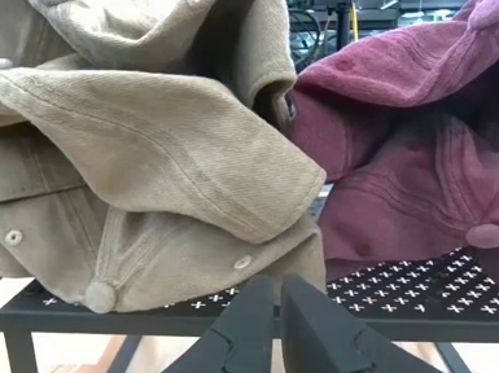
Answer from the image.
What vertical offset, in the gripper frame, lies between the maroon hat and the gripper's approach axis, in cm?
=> 2.1 cm up
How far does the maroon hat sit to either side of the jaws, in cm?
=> 14.0 cm to the right
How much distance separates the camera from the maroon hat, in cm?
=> About 26.6 cm
